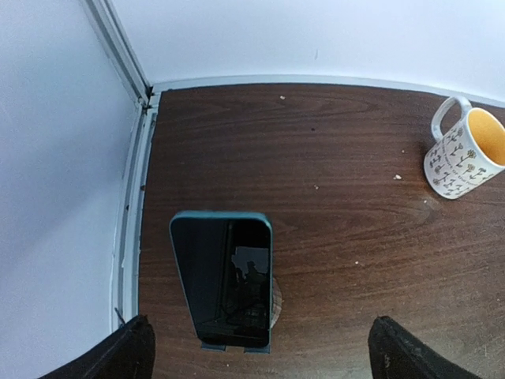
**If this photo were flipped top-to-bottom, on which side would the mug appear, right or left?**
right

**Switching this landscape shot to portrait by rotating it 90 degrees to the right, is the mug below or above the phone?**
below

